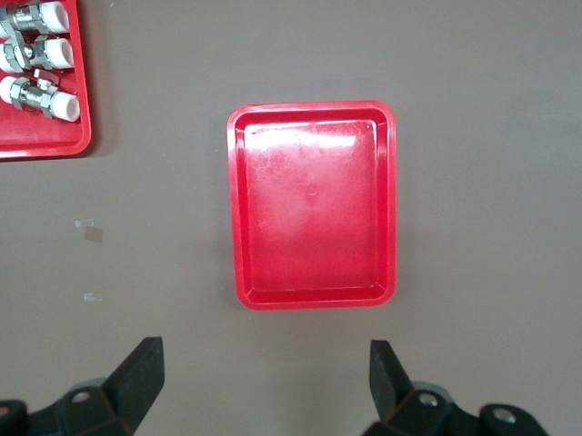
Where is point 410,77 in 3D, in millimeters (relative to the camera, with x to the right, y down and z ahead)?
(190, -230, 566)

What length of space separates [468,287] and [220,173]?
47.1 centimetres

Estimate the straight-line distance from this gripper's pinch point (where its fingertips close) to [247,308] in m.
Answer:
0.47

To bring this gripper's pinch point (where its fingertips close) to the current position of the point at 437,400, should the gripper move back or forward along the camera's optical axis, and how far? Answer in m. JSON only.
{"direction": "back", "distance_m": 0.061}

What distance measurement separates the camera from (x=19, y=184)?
0.59 meters

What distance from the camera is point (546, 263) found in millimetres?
605

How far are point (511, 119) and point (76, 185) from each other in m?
0.73

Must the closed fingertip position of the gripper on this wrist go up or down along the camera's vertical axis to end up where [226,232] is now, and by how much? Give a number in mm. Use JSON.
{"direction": "up", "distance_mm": 37}

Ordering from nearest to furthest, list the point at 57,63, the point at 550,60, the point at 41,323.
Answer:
the point at 57,63 → the point at 550,60 → the point at 41,323

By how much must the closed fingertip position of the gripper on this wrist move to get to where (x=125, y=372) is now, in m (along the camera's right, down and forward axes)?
(-0.047, -0.007, -0.044)

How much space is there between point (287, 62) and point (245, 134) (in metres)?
0.13

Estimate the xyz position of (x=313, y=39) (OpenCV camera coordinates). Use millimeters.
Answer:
(32, -288, 559)

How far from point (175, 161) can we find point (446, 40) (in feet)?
1.58

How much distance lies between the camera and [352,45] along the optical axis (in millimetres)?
560

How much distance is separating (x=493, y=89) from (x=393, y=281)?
353mm

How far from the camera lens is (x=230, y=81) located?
56.8 cm

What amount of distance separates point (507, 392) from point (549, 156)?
42.7 centimetres

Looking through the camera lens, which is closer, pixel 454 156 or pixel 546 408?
pixel 454 156

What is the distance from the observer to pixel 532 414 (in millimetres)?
640

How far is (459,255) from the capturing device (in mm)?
604

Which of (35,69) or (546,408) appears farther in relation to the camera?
(546,408)

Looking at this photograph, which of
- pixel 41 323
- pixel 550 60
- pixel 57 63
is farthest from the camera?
pixel 41 323

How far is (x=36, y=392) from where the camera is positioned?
0.64 metres

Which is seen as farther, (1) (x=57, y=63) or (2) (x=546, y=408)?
(2) (x=546, y=408)

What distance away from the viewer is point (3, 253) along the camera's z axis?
604mm

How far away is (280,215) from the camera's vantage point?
59.2 cm

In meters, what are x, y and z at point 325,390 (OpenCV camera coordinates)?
(0.058, 0.310, 0.636)
